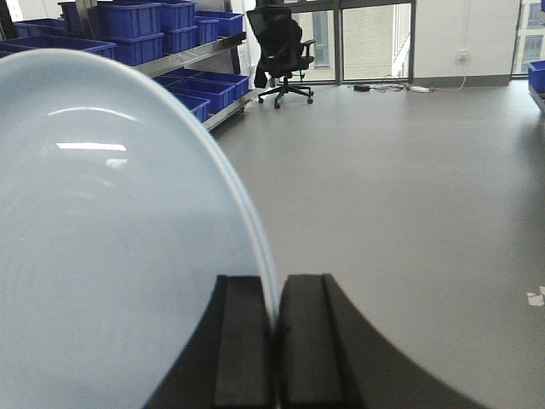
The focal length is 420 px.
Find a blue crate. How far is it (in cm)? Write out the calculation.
Position in the image: (134, 51)
Edges: (135, 39), (137, 64)
Span in pixels = √((137 - 135)² + (64 - 39)²) = 25 px
Physical span ≈ 13.8 cm
Distance from the camera = focal length × physical span / span in pixels = 420 × 13.8 / 25 = 231.8 cm
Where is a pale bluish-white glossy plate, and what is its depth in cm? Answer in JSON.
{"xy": [125, 208], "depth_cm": 14.8}
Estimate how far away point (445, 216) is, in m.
2.04
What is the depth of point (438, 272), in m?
1.66
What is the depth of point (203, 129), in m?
0.14
